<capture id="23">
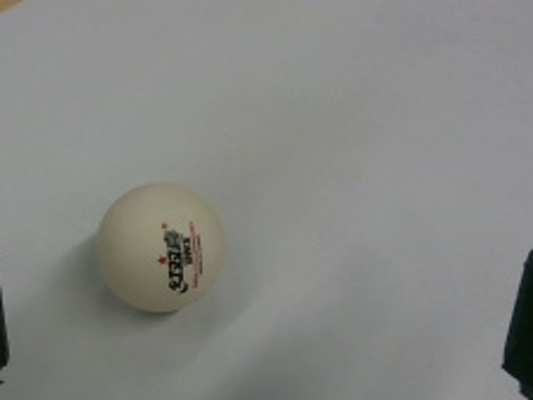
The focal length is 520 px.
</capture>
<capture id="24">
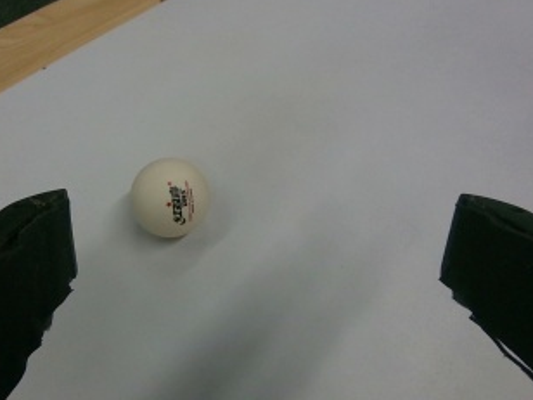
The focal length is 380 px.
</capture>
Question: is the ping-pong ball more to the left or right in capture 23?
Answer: Left

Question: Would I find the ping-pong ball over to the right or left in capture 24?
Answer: Left

